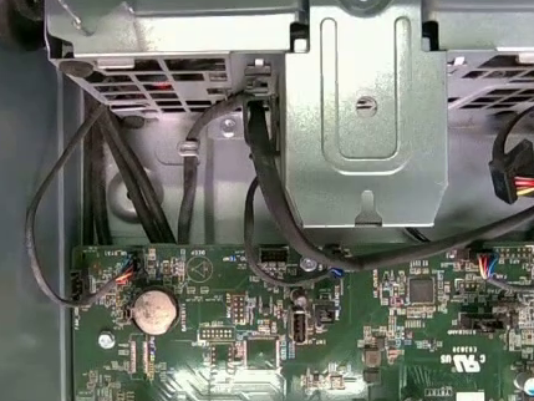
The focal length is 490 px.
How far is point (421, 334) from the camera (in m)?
0.23
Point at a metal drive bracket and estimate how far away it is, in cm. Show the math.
Position in the image: (364, 117)
Endpoints: (285, 85), (445, 85)
Size in the image = 445 − 285 = 160 px
Physical size ≈ 4.7 cm
Distance from the camera = focal length × physical size ÷ size in the image = 490 × 4.7 ÷ 160 = 14.4 cm
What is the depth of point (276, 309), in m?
0.23
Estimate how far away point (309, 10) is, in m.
0.15
